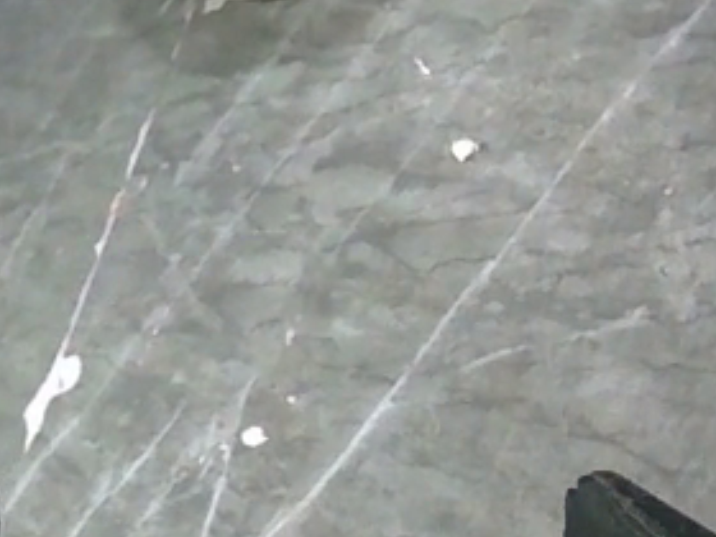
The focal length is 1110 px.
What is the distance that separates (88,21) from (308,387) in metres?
0.170

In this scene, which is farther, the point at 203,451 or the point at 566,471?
the point at 203,451

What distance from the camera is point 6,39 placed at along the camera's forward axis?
0.411 m

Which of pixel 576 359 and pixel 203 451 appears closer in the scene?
pixel 576 359

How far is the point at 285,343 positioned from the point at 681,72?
12.2 centimetres

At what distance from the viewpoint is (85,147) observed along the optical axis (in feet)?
1.213

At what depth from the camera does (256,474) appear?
11.58 inches

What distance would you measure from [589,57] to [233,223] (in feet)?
0.364

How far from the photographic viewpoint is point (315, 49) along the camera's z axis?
32.7 centimetres

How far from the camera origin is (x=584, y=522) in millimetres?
138

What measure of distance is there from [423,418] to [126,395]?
10.2cm

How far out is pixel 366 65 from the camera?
1.034 ft

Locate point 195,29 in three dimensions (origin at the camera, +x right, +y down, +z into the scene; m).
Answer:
(-0.052, -0.075, 0.357)

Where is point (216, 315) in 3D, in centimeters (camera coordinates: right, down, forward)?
(-4.1, 1.4, 31.8)

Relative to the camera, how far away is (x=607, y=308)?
256 millimetres

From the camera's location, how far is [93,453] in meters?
0.328

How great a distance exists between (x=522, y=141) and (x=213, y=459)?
11.9 cm

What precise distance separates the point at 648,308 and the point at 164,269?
0.488 ft

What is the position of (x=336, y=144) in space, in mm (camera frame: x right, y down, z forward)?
(-6, -34, 313)

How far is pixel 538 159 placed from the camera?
277 mm
